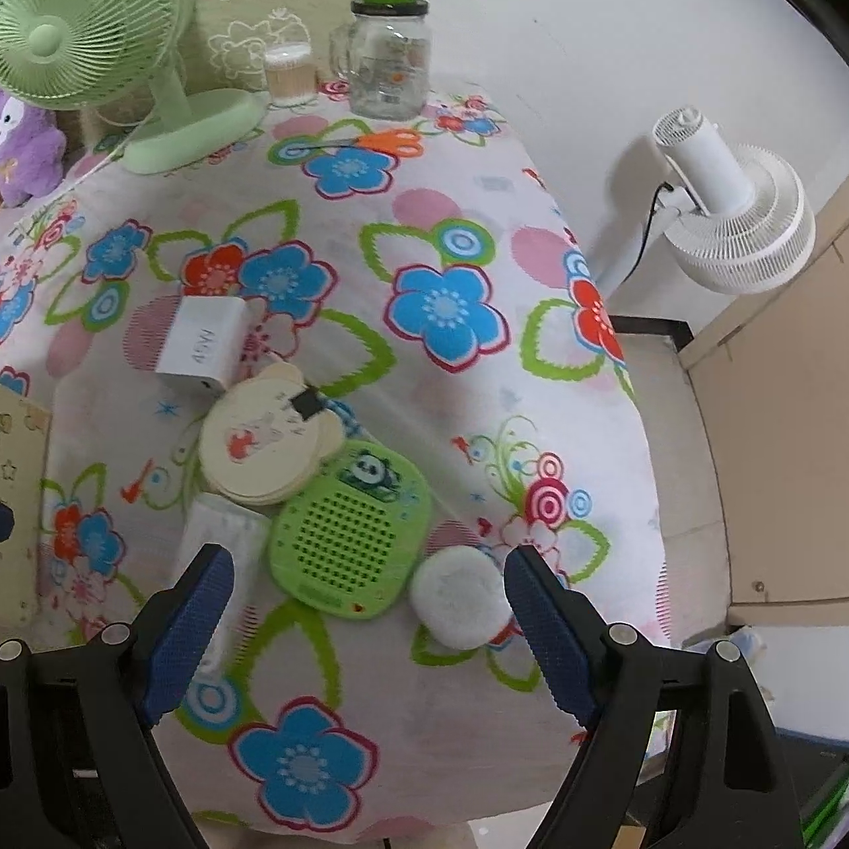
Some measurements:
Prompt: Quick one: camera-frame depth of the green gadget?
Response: 8.1 inches

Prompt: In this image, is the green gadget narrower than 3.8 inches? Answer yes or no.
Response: Yes

